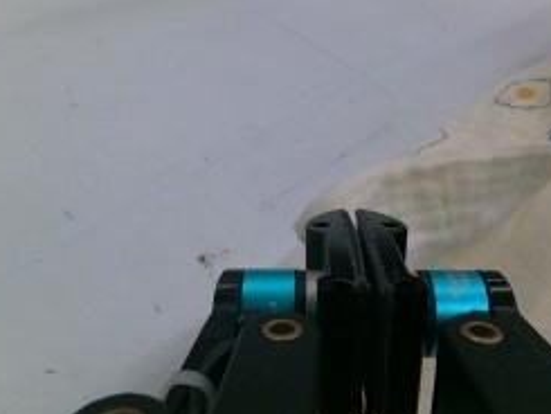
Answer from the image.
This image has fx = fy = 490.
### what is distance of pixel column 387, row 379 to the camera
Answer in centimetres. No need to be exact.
about 8 cm

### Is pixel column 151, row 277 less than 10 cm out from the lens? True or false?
false

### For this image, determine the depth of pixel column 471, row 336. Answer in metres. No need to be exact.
about 0.07 m

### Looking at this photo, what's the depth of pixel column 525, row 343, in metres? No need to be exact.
about 0.07 m

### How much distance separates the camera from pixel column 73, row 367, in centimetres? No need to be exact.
about 16 cm

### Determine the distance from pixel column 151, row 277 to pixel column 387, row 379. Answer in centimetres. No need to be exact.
about 12 cm

